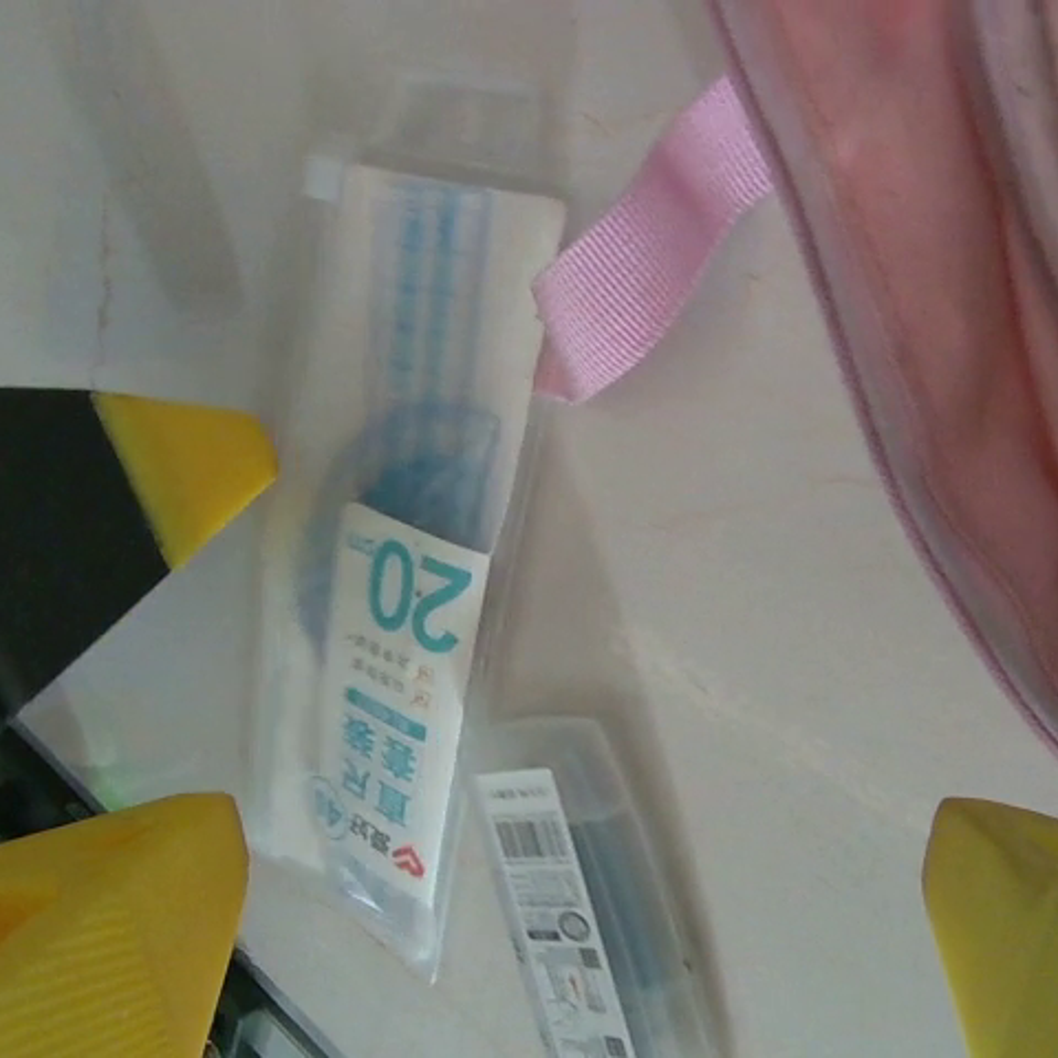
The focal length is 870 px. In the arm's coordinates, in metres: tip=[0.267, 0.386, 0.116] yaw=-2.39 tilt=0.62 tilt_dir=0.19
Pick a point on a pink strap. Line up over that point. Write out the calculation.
Pink strap: pixel (644, 245)
Spot straight below the gripper: (837, 630)
Offset right in the image ≈ -0.037 m
Offset up in the image ≈ 0.077 m
Image right, in the arm's axes = (cos(yaw), sin(yaw)) = (cos(-2.39), sin(-2.39)) = (-0.731, -0.683)
Image up, in the arm's axes = (-sin(yaw), cos(yaw)) = (0.683, -0.731)
Move = offset right * image right + offset up * image up = -0.037 * (-0.731, -0.683) + 0.077 * (0.683, -0.731) = (0.080, -0.031) m
Target = tip + move = (0.267, 0.386) + (0.080, -0.031) = (0.347, 0.355) m
Length of the move = sqrt(0.080^2 + (-0.031)^2) = 0.086 m
Lined up before moving (within 0.02 m)? 0.086 >= 0.02, so no
